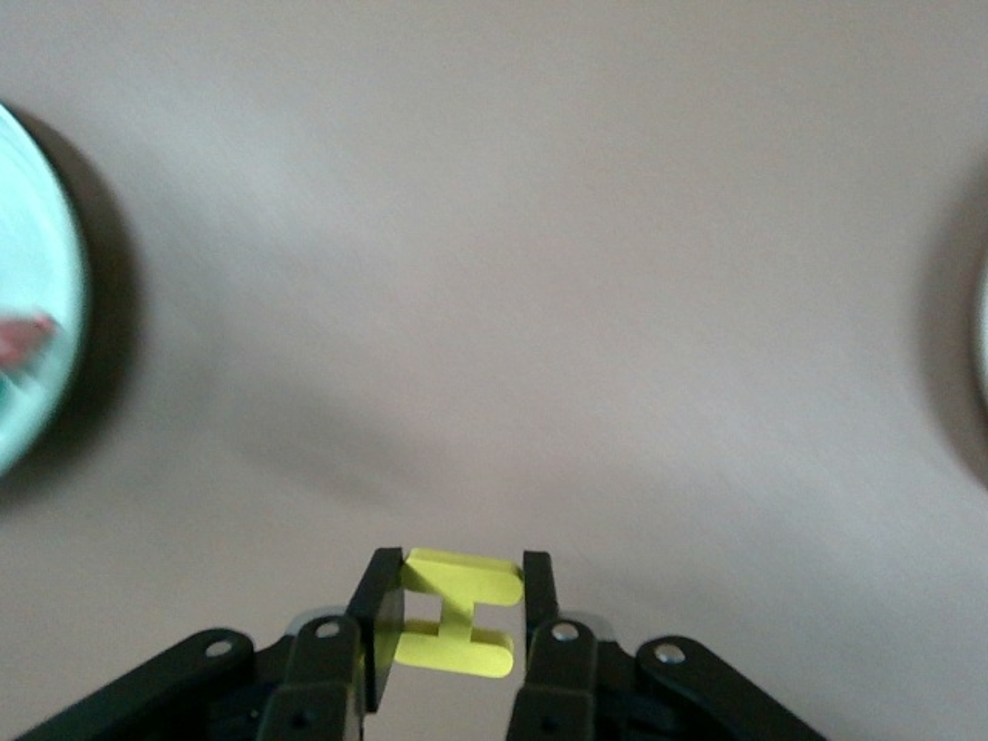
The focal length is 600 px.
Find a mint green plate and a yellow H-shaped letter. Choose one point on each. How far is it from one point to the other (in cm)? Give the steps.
Mint green plate: pixel (42, 250), depth ≈ 25.9 cm
Yellow H-shaped letter: pixel (448, 644), depth ≈ 15.5 cm
Gap in the image plane ≈ 22.4 cm
Depth gap = 25.9 − 15.5 = 10.4 cm
Total distance = √(gap in the image plane² + depth gap²) = √(22.4² + 10.4²) = 24.7 cm
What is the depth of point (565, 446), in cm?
26.6
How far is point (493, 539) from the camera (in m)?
0.267
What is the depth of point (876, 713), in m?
0.269
